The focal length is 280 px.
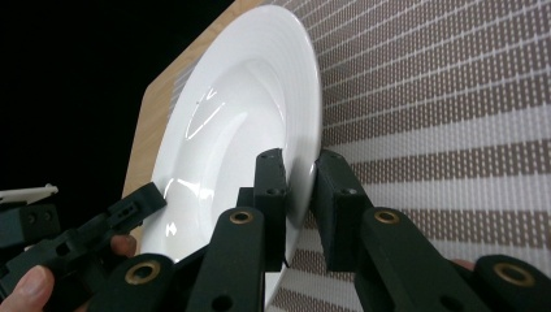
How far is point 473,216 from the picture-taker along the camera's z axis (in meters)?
0.10

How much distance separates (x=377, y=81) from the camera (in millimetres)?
144

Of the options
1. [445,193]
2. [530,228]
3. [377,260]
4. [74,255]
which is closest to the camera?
[377,260]

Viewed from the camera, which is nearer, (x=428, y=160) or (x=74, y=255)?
(x=428, y=160)

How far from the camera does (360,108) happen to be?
0.486ft

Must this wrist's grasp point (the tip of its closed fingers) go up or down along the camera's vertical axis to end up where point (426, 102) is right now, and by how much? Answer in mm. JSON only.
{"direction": "up", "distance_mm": 32}

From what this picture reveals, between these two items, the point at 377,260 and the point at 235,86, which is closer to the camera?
the point at 377,260

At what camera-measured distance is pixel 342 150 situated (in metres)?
0.15

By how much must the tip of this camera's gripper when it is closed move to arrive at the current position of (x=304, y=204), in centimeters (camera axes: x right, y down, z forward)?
(0.1, 0.7, -2.2)

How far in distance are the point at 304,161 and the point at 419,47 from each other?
8.6 centimetres

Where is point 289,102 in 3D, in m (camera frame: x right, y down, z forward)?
(0.006, -0.023, 0.119)

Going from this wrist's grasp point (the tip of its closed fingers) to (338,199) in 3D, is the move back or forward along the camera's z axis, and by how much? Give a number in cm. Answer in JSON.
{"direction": "back", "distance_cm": 3.8}

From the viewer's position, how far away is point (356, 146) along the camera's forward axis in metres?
0.14

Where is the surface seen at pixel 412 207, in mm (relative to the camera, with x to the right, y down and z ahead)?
(58, 21, 117)

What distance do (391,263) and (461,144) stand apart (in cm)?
7.7

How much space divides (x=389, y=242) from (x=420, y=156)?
0.235ft

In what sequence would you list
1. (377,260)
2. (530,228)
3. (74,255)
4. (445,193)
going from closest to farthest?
(377,260), (530,228), (445,193), (74,255)

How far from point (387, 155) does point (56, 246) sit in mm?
228

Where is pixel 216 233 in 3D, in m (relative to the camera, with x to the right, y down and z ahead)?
(-0.013, 0.018, 0.066)

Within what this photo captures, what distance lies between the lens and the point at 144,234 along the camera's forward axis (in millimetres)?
240

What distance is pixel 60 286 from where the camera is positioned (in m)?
0.21

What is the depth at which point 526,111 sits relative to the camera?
0.10 metres

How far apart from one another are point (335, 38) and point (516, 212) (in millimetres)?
129

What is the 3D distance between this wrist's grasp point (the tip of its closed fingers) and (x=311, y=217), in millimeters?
53

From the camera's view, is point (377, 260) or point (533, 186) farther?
point (533, 186)

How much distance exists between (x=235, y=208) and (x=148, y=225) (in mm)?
196

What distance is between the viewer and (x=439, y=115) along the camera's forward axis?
117 millimetres
